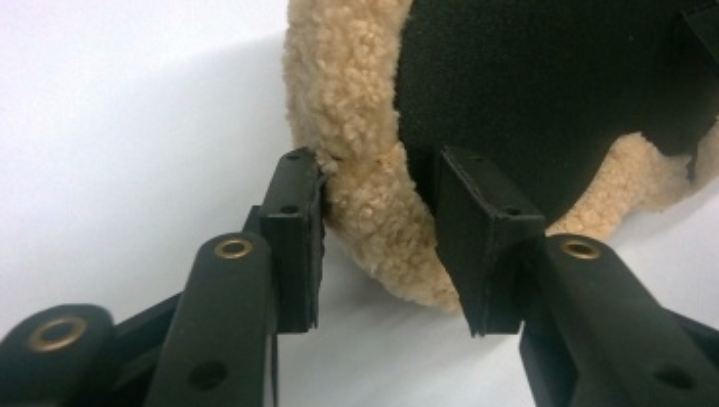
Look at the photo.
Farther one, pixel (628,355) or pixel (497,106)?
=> Pixel (497,106).
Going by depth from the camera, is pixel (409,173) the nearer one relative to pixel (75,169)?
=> Yes.
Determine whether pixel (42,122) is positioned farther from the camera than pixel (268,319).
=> Yes.
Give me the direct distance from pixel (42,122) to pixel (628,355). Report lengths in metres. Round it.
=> About 0.17 m.
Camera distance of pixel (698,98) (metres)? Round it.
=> About 0.16 m.
